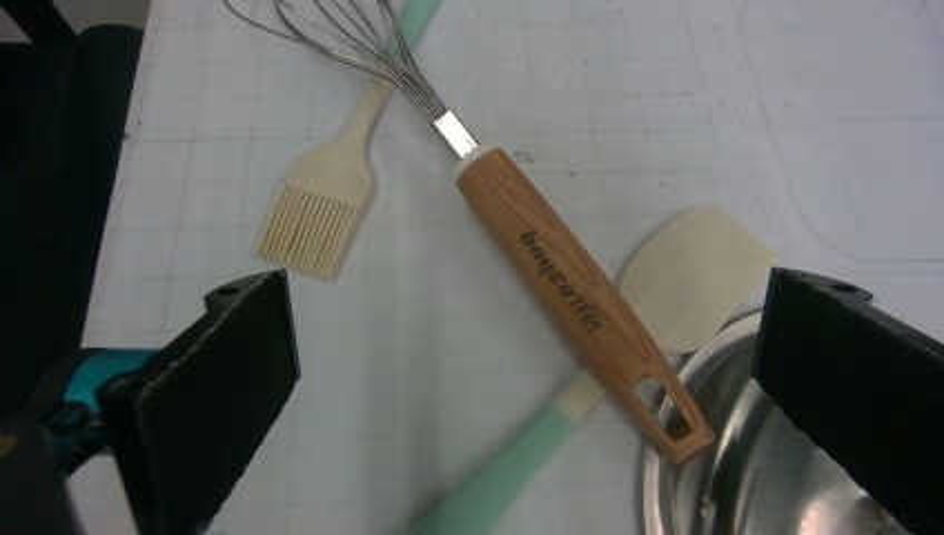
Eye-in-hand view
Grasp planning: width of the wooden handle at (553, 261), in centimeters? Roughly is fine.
2cm

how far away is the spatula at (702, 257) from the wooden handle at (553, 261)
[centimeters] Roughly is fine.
7cm

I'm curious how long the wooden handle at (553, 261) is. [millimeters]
118mm

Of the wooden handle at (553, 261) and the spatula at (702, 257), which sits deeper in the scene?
The spatula

